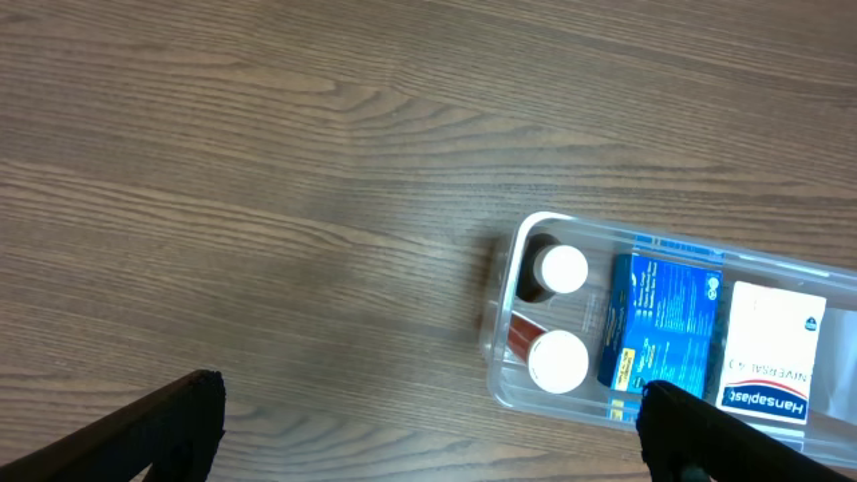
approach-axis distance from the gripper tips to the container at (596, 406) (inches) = 6.5
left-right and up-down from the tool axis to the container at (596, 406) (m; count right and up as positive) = [+0.124, -0.179]
